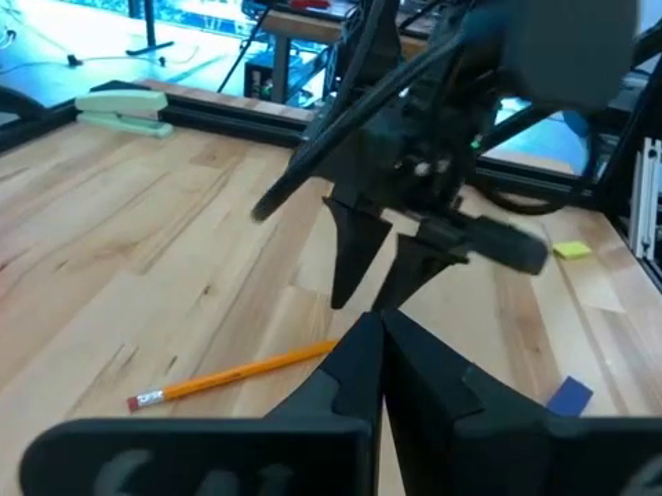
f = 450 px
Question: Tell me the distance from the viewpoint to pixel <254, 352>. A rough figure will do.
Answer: approx. 31 cm

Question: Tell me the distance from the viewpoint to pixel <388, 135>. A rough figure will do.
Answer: approx. 23 cm

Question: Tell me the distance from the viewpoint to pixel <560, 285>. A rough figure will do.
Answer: approx. 43 cm

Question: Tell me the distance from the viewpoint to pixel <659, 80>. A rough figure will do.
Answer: approx. 51 cm

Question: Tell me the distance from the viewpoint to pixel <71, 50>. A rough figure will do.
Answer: approx. 352 cm

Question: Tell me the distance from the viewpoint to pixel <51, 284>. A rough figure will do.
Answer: approx. 33 cm

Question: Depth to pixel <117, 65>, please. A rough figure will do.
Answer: approx. 341 cm

